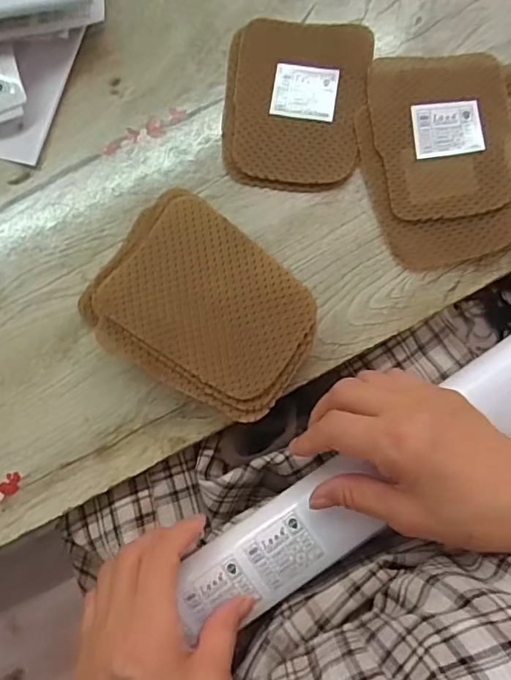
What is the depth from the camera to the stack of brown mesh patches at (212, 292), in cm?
36.0
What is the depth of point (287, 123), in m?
0.383
